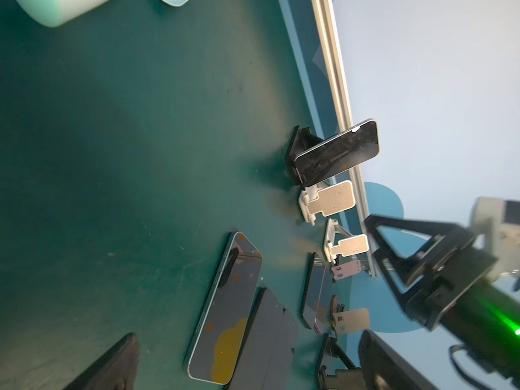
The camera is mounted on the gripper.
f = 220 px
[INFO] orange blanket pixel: not in this picture
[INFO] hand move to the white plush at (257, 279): not in the image
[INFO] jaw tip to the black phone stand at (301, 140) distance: 41 cm
